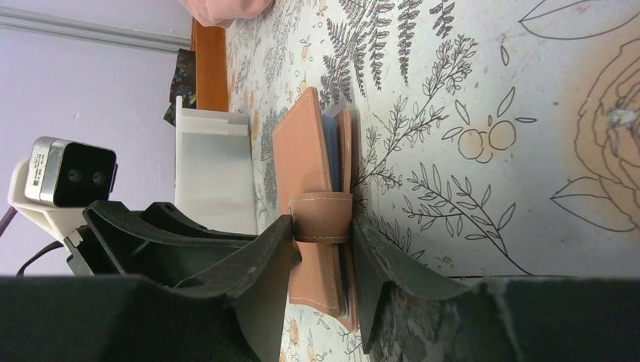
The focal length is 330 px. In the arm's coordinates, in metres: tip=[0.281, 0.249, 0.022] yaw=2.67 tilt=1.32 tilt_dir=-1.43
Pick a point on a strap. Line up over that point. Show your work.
Strap: pixel (321, 209)
Spot straight below the gripper: (321, 224)
Gap right in the image ~ 0.011 m
Gap up in the image ~ 0.008 m
Image right, in the arm's axes = (cos(yaw), sin(yaw)) = (cos(2.67), sin(2.67)) = (-0.891, 0.454)
Image up, in the arm's axes = (-sin(yaw), cos(yaw)) = (-0.454, -0.891)
Move = gap right * image right + gap up * image up = 0.011 * (-0.891, 0.454) + 0.008 * (-0.454, -0.891) = (-0.013, -0.002) m
Goal = tip + move = (0.281, 0.249) + (-0.013, -0.002) = (0.268, 0.247) m
Length of the move = sqrt((-0.013)**2 + (-0.002)**2) = 0.013 m
Lined up already (within 0.02 m)? 0.013 < 0.02, so yes
